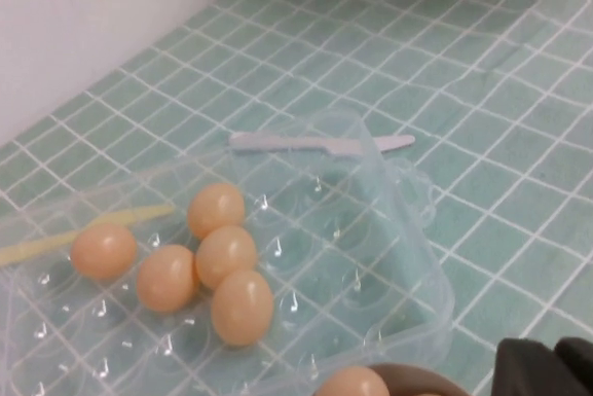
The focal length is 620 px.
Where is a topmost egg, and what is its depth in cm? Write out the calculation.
Position in the image: (217, 206)
Edges: (187, 219), (242, 198)
Size in the image = √((242 − 187)² + (219 − 198)²) = 59 px
Real size ≈ 4.6 cm
Depth = focal length × real size / size in the image = 620 × 4.6 / 59 = 48.3 cm
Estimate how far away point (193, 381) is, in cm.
43.3
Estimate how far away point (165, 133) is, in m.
0.628
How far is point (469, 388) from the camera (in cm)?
38.6
